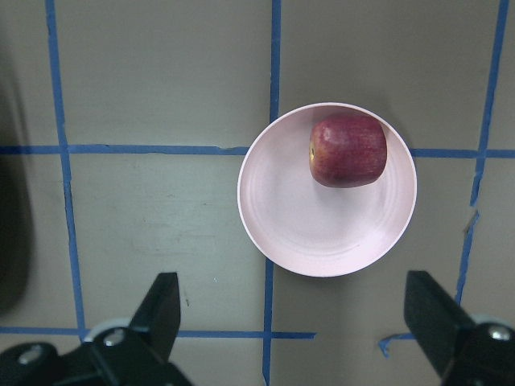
Before I pick it up, is the plate wider than 0.09 m? True or false?
true
